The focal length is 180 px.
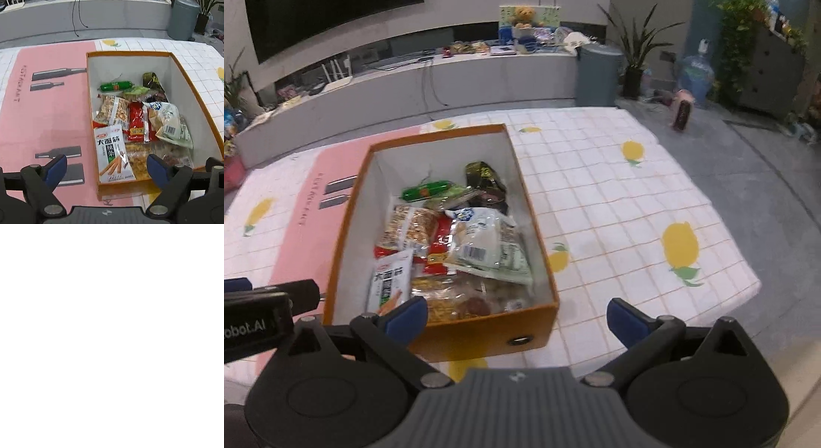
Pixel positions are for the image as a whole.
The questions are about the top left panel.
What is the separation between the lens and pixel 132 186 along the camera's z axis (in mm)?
250

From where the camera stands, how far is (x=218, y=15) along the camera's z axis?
168.1cm

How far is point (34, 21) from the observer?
131.3cm

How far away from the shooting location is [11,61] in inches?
20.73

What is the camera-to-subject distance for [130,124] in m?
0.35

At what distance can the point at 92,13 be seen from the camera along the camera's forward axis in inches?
53.40

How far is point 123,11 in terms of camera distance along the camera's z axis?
137.6 centimetres

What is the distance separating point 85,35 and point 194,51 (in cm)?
103.9

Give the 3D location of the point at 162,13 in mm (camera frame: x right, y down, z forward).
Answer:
(464, -891, 1420)

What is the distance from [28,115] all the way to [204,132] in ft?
1.23

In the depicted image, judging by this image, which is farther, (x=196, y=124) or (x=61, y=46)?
(x=61, y=46)

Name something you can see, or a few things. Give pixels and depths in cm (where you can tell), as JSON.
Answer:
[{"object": "orange box", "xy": [200, 101]}, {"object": "pale bag", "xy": [170, 120], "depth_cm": 30.2}, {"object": "red packet", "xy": [137, 121], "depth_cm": 35.1}, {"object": "green sausage", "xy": [116, 86], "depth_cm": 41.5}, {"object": "long low counter", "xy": [58, 14], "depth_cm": 131.4}, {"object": "grey bin", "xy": [183, 18], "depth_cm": 127.4}]

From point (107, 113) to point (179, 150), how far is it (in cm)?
16.2

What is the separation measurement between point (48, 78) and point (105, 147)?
0.27 m

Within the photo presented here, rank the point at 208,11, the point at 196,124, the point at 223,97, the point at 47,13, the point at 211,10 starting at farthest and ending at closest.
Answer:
the point at 211,10 → the point at 208,11 → the point at 47,13 → the point at 223,97 → the point at 196,124

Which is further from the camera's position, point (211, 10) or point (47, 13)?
point (211, 10)

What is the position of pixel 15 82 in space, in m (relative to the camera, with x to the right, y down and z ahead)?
(-0.276, -0.085, 0.458)

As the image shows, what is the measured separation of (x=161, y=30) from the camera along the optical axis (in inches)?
61.51
